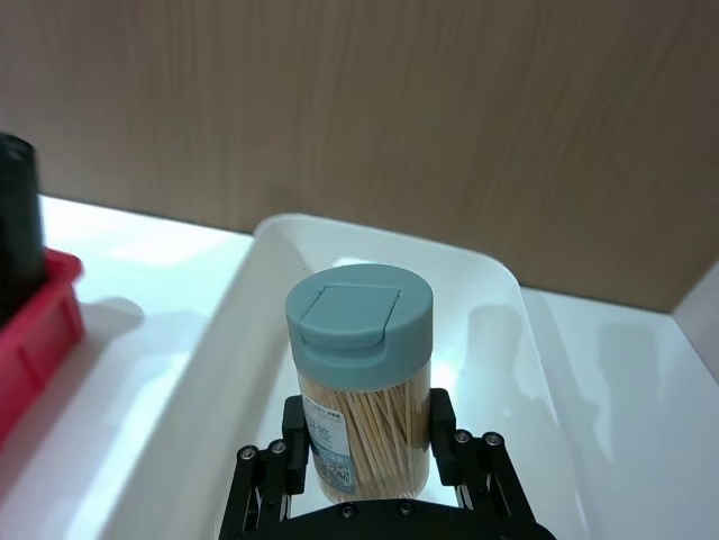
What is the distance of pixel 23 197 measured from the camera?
0.859 ft

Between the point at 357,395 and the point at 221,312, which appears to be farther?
the point at 221,312

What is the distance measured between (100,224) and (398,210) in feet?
1.052

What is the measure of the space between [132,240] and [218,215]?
92mm

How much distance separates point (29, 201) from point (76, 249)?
0.190 metres

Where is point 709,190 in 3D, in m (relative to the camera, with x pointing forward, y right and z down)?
(0.421, 0.338, -0.077)

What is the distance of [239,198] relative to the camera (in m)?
0.475

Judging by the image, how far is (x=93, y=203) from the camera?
49.3cm

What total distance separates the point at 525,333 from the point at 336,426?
0.199m

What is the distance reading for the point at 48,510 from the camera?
0.871ft

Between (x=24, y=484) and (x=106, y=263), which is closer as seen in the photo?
(x=24, y=484)

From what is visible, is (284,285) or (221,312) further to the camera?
(284,285)

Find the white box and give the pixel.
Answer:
[242,297]

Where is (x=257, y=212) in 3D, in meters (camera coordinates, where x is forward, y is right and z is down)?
(0.485, -0.109, -0.064)

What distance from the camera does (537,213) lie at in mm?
454

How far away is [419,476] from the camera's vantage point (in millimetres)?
147

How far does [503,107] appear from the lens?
0.392 metres

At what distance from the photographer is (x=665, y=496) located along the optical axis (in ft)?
1.149
